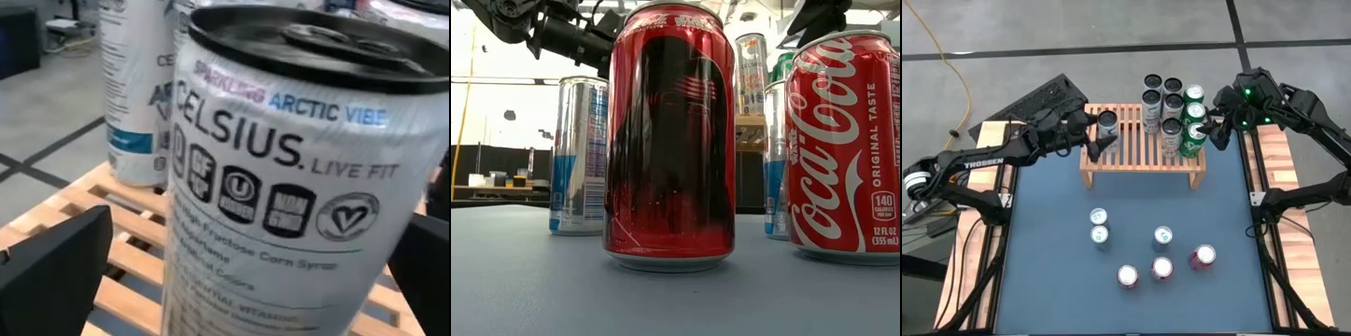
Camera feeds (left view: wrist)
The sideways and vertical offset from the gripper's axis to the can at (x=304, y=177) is 4 mm to the right and 34 mm up.
